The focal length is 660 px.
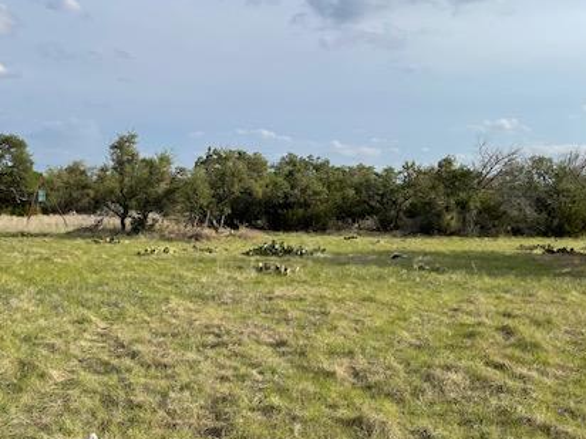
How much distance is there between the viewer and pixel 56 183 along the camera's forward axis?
108 feet

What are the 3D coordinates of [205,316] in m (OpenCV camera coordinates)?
(-1.30, 1.44, 9.67)

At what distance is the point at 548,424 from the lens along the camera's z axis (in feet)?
19.0

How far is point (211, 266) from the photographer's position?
1612 cm

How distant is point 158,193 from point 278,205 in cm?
1188

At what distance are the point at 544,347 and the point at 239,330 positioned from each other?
150 inches

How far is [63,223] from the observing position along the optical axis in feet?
102

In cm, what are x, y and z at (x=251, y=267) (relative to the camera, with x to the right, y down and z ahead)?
(-102, 117, 1579)

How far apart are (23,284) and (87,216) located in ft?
72.7

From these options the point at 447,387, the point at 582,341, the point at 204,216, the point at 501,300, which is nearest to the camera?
the point at 447,387

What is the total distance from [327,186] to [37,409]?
34.5 meters

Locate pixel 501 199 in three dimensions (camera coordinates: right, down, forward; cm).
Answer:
(1179, -113, 3846)

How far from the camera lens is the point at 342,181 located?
1572 inches

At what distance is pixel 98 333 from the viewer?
8.55 meters

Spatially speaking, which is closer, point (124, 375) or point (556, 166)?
point (124, 375)

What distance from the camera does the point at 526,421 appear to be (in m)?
5.86

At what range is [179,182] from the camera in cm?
2812

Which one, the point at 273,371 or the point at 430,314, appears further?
the point at 430,314

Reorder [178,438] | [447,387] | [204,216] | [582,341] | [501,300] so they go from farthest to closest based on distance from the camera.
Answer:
[204,216] → [501,300] → [582,341] → [447,387] → [178,438]

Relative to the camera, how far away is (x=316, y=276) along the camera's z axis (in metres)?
14.5

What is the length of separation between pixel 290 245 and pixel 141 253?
6.06m

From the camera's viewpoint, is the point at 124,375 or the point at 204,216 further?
the point at 204,216

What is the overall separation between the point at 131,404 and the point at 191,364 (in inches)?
51.1
